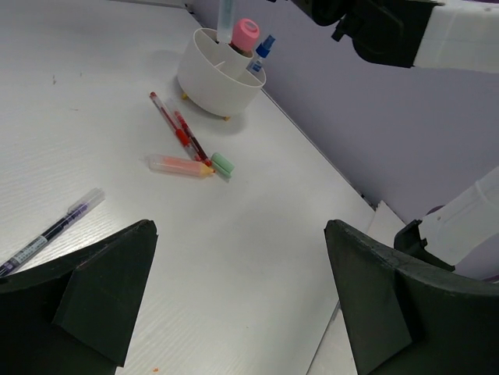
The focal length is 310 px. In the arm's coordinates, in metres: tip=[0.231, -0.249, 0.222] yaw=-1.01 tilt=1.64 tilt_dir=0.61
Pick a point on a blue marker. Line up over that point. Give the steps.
Blue marker: pixel (90, 201)
Going straight down, the gripper lands at: (122, 346)
Error right in the image: about -0.077 m
Error up in the image: about 0.138 m
Image right, in the arm's axes = (cos(yaw), sin(yaw)) = (cos(-1.01), sin(-1.01)) = (0.532, -0.847)
Image up, in the arm's axes = (-sin(yaw), cos(yaw)) = (0.847, 0.532)
Move = error right * image right + error up * image up = -0.077 * (0.532, -0.847) + 0.138 * (0.847, 0.532) = (0.076, 0.139) m
Goal = tip + move = (0.231, -0.249) + (0.076, 0.139) = (0.307, -0.110) m
Length of the move = sqrt(0.076^2 + 0.139^2) = 0.158 m
Lined up before moving (within 0.02 m)? 0.158 >= 0.02, so no
